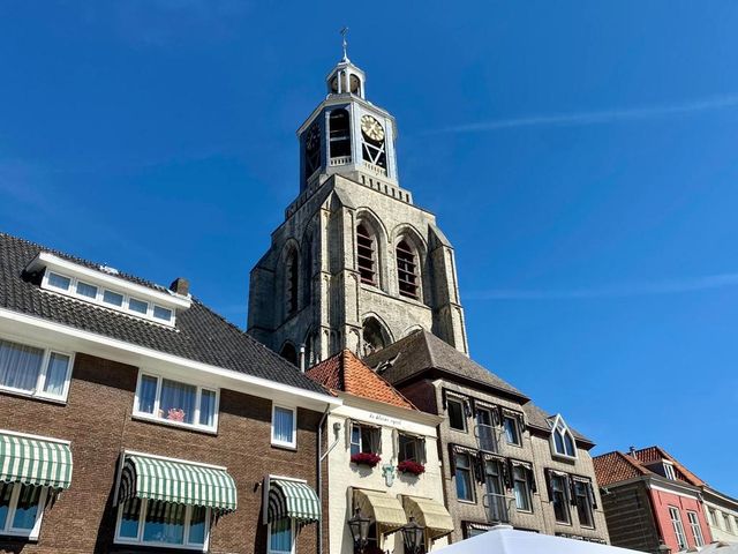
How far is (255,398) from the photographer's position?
16547 millimetres

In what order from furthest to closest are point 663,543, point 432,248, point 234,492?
1. point 432,248
2. point 663,543
3. point 234,492

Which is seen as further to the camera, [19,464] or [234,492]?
[234,492]

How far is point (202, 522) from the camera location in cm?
1430

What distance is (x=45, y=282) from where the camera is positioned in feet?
50.2

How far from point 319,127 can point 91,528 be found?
47.0 metres

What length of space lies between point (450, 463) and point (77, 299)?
37.3 feet

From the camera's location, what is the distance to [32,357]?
1355 cm

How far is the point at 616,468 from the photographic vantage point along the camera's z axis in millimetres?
33750

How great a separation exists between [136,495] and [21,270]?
6.12 metres

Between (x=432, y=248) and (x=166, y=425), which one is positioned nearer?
(x=166, y=425)

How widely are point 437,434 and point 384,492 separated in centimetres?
335

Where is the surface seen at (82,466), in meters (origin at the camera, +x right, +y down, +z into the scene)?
(-5.41, 3.58, 13.17)

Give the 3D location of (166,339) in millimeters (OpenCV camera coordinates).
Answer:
(-4649, 1444, 16031)

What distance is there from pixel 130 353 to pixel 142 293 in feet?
7.88

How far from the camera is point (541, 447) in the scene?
25.3m

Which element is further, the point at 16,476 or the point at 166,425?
the point at 166,425

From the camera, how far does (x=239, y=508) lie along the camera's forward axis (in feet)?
49.3

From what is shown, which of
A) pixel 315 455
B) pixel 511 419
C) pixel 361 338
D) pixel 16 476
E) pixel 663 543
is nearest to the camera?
pixel 16 476

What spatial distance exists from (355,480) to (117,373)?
666 cm

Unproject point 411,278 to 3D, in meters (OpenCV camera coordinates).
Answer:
(2.99, 0.12, 49.56)

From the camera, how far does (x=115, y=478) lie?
531 inches

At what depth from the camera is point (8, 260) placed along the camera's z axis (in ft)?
52.5
